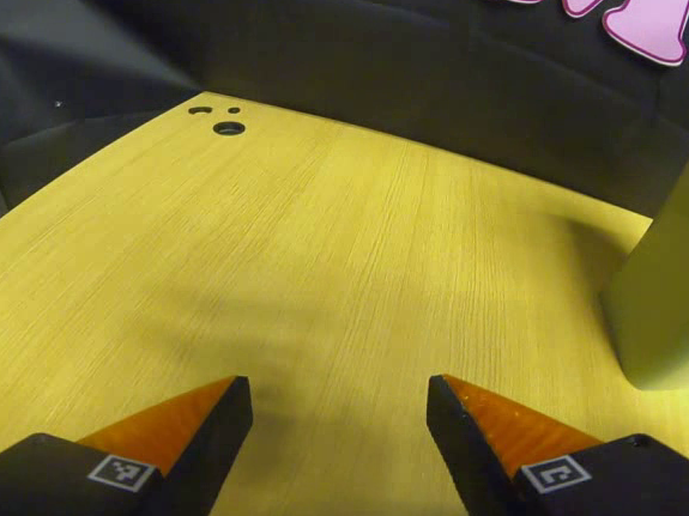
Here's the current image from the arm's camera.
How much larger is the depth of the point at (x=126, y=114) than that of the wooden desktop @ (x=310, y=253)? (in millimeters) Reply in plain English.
Depth difference is 205 millimeters.
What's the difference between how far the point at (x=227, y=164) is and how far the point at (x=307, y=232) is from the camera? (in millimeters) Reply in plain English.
71 millimeters farther.
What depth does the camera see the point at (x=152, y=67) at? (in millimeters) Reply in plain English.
Estimated at 577 millimeters.
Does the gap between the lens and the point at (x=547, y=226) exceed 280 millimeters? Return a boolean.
True
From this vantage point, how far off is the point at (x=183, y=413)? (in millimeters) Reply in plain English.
The camera is 120 millimeters from the point at (x=183, y=413).
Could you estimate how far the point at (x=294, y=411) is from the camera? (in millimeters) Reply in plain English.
Approximately 287 millimeters.
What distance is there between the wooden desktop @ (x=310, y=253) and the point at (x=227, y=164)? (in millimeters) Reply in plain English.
It's about 216 millimeters.
